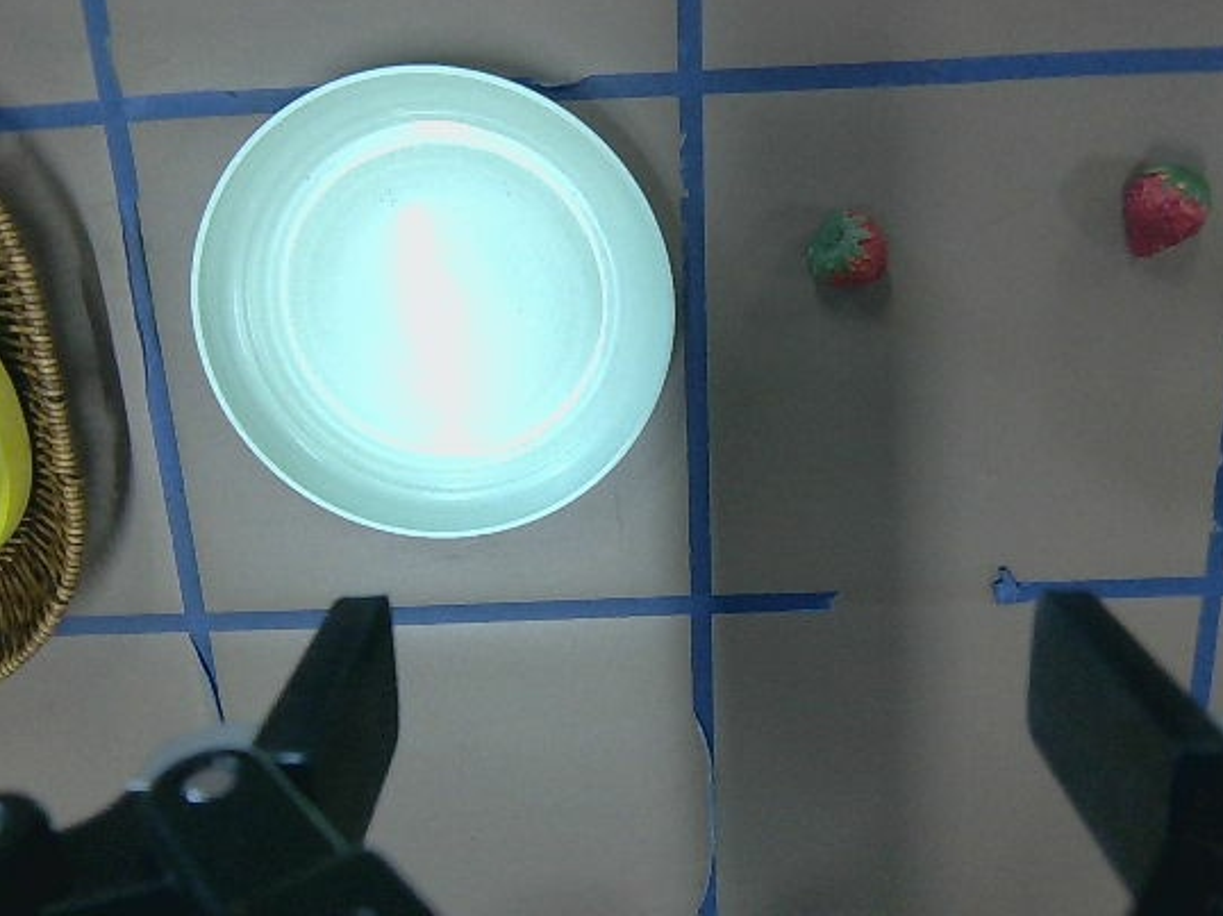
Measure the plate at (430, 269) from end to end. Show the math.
Actual span ≈ 19.6 cm
Edges: (192, 301), (671, 301)
Apparent span = 671 − 192 = 479 px
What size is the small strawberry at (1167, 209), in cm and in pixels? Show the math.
Actual span ≈ 3.3 cm
Edges: (1167, 167), (1167, 248)
Apparent span = 248 − 167 = 81 px
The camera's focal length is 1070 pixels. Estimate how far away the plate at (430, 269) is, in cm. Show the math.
Depth = focal length × actual span ÷ apparent span = 1070 × 19.6 ÷ 479 = 43.8 cm
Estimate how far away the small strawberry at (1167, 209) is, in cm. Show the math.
Depth = focal length × actual span ÷ apparent span = 1070 × 3.3 ÷ 81 = 43.6 cm
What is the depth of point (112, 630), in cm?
50.6
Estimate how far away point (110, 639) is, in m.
0.507
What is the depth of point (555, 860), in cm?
54.3
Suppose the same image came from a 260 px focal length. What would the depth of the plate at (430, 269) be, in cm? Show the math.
Depth = focal length × actual span ÷ apparent span = 260 × 19.6 ÷ 479 = 10.6 cm
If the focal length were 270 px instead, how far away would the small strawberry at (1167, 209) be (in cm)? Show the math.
Depth = focal length × actual span ÷ apparent span = 270 × 3.3 ÷ 81 = 11.0 cm
